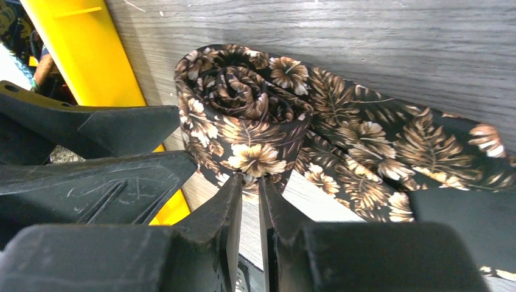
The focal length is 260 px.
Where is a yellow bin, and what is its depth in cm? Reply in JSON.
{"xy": [72, 22], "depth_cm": 21.7}
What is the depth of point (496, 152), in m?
0.088
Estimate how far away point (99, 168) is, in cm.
12.5
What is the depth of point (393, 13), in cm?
10.0
